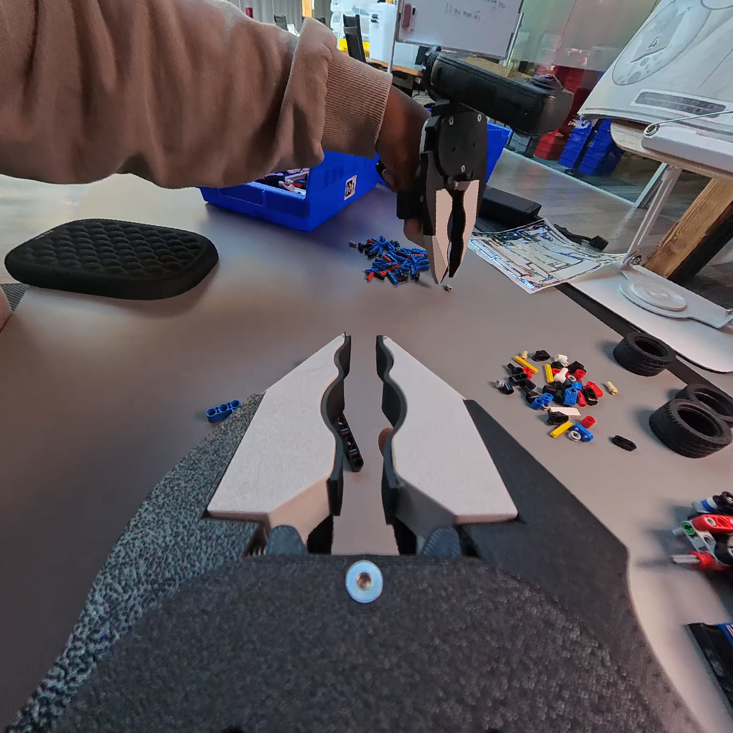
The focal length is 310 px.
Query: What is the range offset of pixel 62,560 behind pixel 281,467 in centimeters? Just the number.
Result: 8.4
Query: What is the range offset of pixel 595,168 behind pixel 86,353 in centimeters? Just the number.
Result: 353.4
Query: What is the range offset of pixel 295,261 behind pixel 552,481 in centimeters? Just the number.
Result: 31.5
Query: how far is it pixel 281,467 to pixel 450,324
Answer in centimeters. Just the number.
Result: 28.5
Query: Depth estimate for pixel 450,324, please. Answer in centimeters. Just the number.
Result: 32.7
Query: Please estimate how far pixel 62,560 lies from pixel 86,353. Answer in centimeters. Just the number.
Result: 16.1
